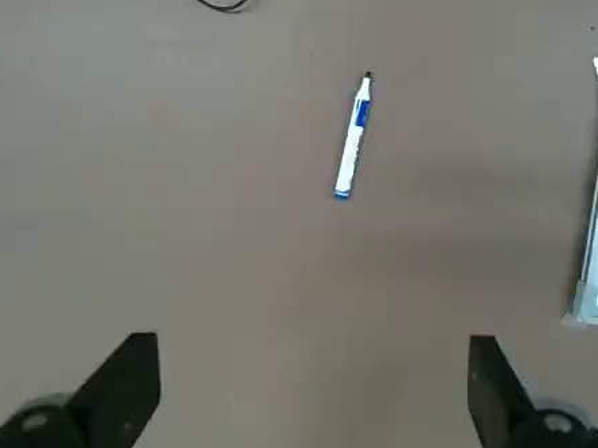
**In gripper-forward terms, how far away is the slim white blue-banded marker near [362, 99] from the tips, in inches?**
16.0 in.

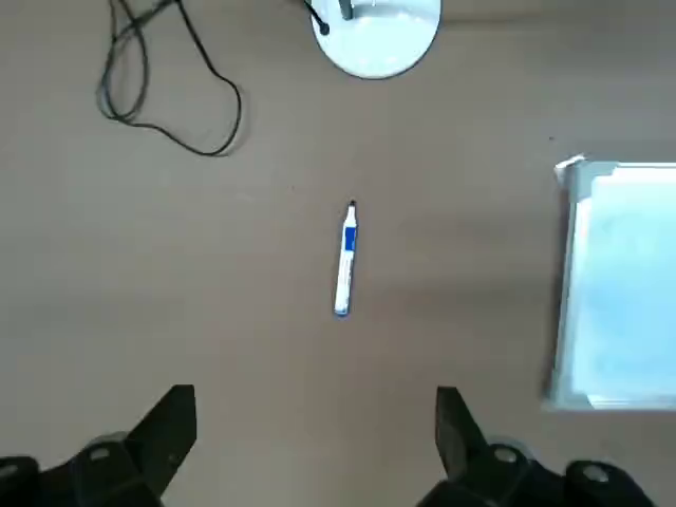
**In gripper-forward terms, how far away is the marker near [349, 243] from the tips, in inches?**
13.0 in.

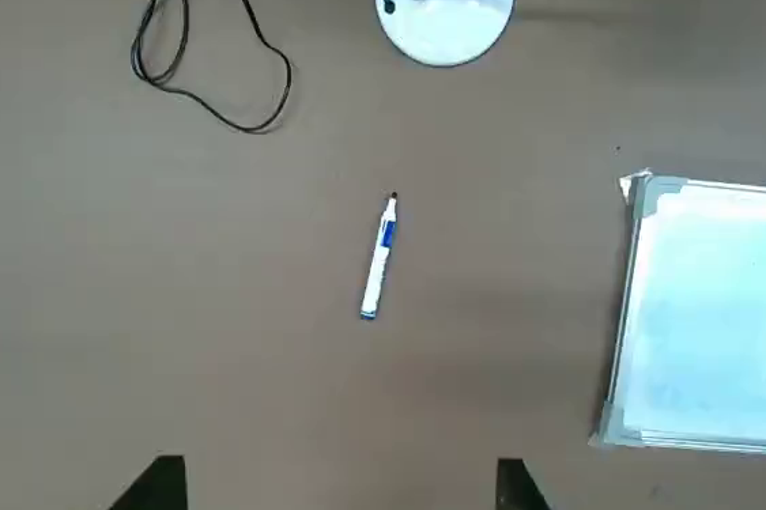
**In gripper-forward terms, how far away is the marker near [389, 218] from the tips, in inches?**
16.0 in.

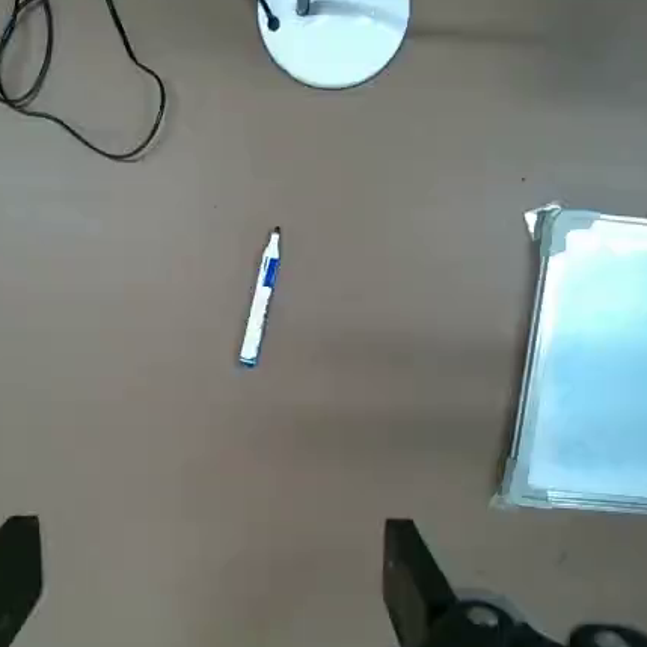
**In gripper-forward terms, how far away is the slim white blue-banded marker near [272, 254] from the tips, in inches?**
16.2 in.

